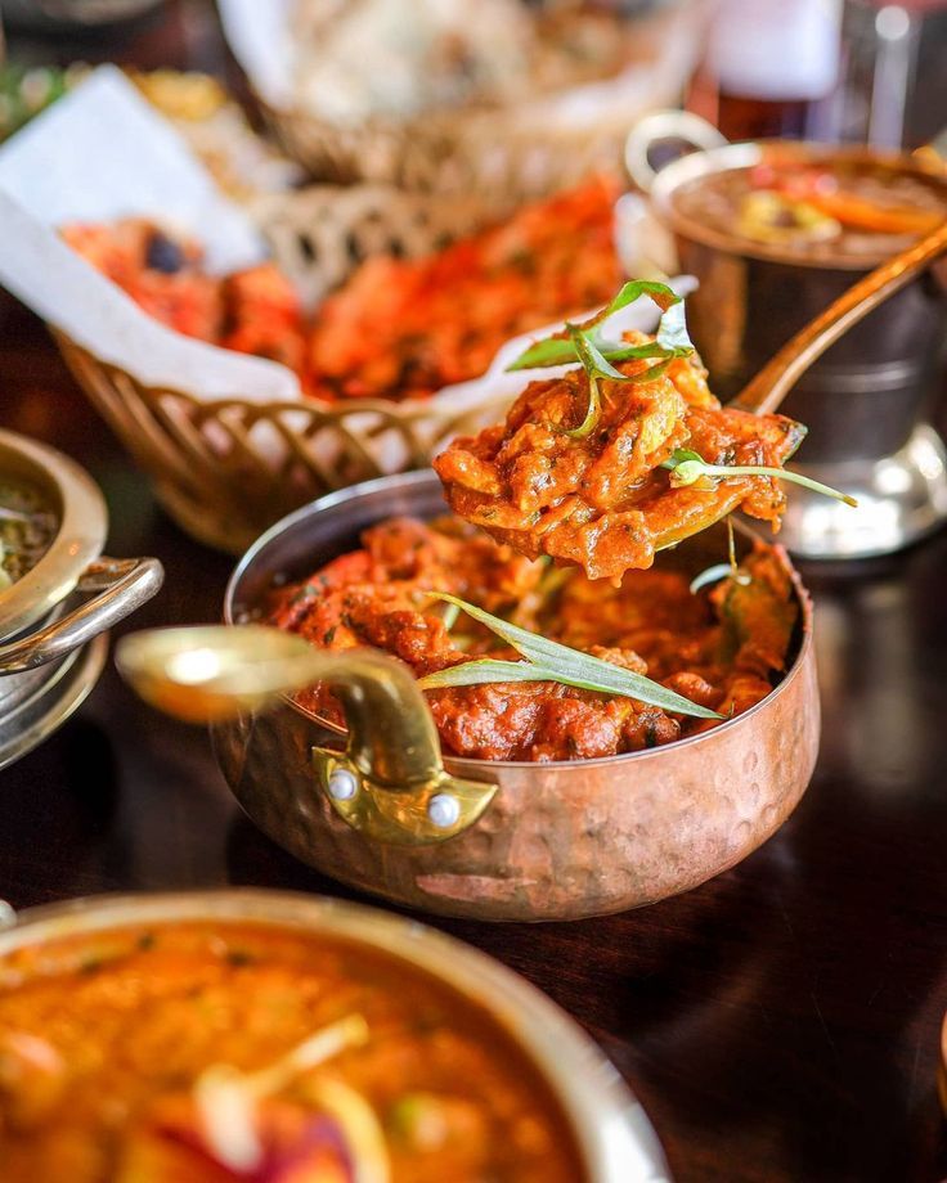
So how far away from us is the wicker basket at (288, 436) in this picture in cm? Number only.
60.0
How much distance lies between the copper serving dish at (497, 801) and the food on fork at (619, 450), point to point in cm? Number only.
8.7
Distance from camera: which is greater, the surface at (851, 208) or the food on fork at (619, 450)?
surface at (851, 208)
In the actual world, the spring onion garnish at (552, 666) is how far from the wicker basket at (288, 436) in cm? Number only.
16.9
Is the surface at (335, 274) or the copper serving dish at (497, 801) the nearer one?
copper serving dish at (497, 801)
